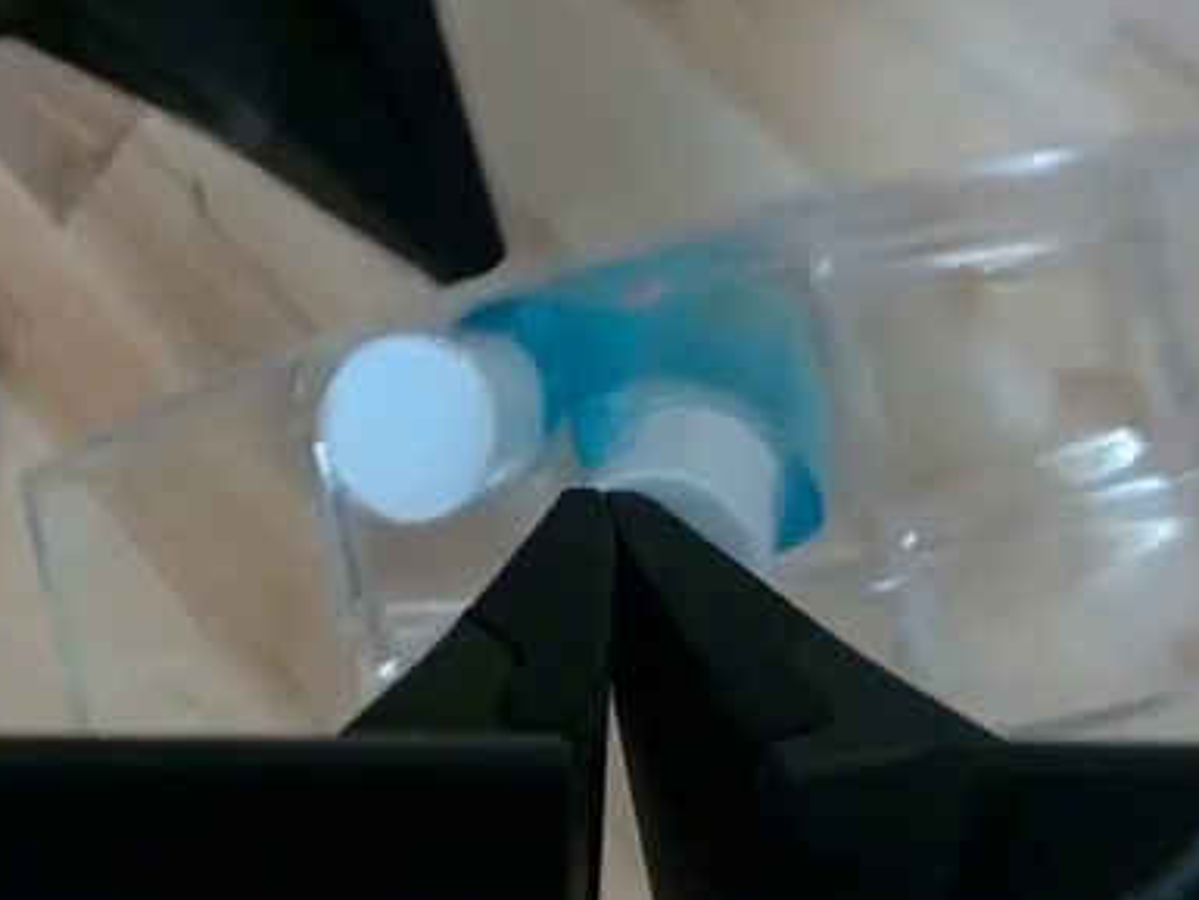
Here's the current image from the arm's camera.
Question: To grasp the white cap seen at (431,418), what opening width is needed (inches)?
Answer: It measures about 1.0 in.

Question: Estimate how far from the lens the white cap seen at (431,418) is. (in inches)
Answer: It's about 4.6 in away.

